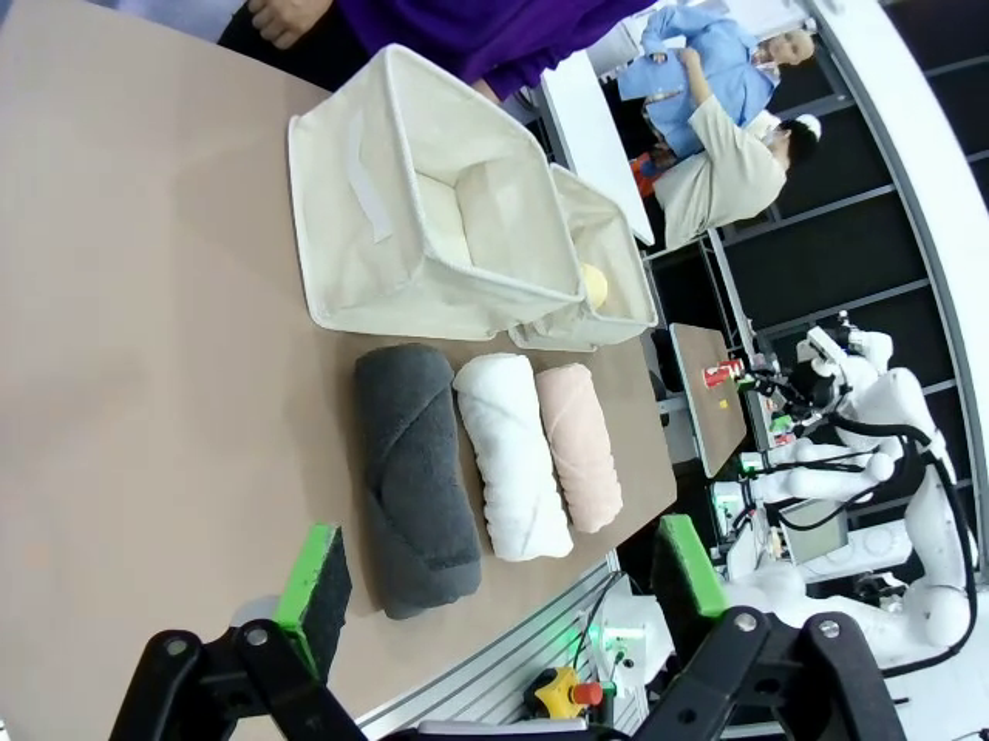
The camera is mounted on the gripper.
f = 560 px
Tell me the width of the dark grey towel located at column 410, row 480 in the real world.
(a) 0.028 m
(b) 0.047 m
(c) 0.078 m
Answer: (c) 0.078 m
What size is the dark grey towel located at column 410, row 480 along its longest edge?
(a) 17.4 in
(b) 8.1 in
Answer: (b) 8.1 in
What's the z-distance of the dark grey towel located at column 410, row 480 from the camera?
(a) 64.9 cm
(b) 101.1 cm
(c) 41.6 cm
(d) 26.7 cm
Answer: (c) 41.6 cm
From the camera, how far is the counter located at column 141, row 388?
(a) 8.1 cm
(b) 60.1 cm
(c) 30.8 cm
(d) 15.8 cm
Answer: (c) 30.8 cm
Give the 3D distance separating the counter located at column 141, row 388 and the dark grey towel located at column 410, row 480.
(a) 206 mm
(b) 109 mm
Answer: (a) 206 mm
